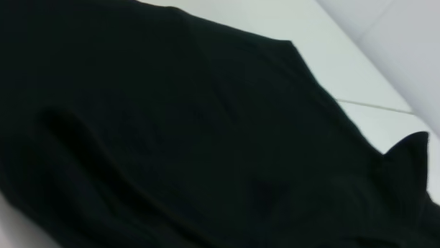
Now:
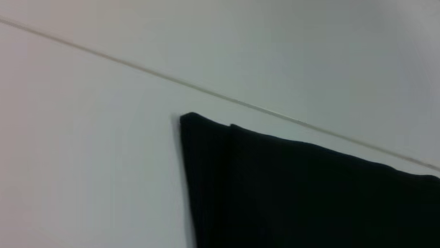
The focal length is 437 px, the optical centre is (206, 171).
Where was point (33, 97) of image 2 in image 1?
out of view
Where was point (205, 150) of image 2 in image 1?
out of view
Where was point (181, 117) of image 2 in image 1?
out of view
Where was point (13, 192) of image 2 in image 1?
out of view
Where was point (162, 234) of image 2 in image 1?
out of view
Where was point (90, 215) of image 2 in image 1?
out of view
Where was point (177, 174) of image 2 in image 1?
out of view
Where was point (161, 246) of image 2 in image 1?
out of view
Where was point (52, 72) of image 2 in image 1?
out of view
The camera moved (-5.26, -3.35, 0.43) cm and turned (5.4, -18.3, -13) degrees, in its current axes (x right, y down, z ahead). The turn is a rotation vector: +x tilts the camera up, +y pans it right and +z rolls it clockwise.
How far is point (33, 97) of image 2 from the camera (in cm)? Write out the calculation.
Match in image 1: out of view, so can't triangulate
Depth by eye ~ 25.5 cm
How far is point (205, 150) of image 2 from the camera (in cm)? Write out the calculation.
Match in image 1: out of view, so can't triangulate
Depth by eye ~ 29.5 cm
